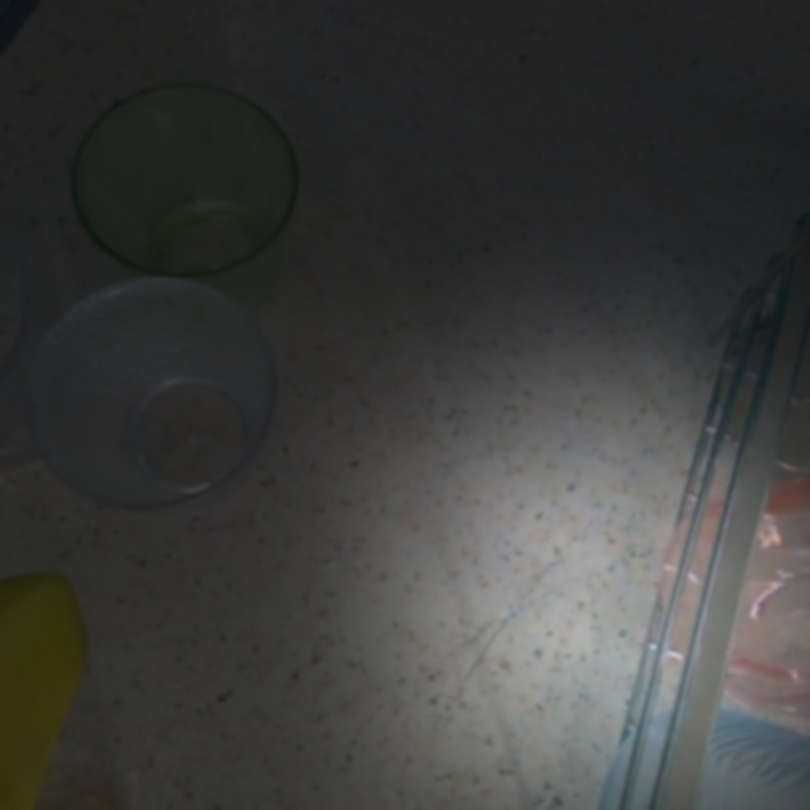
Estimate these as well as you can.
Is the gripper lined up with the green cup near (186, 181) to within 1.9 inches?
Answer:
no
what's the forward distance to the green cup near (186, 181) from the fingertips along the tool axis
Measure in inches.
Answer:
The green cup near (186, 181) is 9.8 inches ahead.
